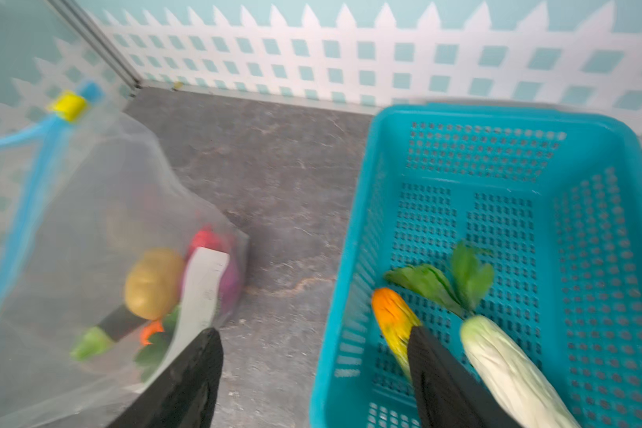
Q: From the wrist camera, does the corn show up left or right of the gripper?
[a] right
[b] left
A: a
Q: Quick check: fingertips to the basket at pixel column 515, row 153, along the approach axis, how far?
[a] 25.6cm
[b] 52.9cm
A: a
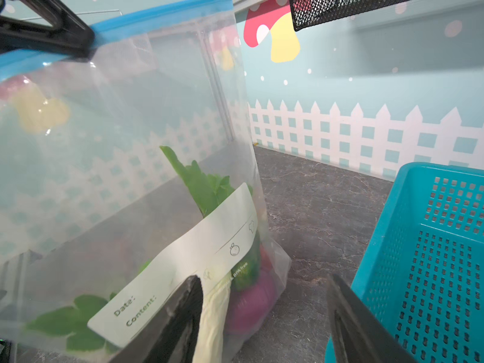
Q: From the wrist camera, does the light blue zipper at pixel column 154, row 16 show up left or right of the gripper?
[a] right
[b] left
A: b
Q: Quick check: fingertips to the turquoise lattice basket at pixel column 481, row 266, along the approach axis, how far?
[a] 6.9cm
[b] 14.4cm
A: b
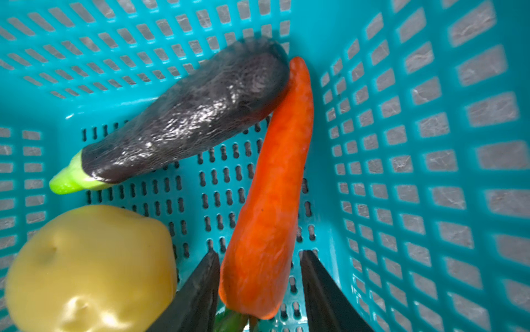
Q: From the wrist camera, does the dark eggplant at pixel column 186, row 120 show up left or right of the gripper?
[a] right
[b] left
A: b
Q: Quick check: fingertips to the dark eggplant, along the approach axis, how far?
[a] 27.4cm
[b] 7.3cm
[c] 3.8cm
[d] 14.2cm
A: c
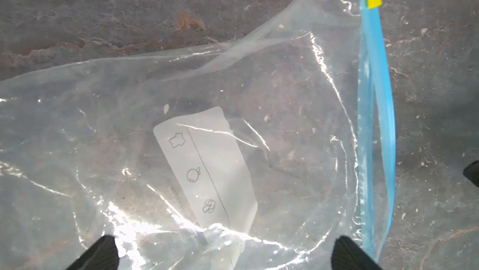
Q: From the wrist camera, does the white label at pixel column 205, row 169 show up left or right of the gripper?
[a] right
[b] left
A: b
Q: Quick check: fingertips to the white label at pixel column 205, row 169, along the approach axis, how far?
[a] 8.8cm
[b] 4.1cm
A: a
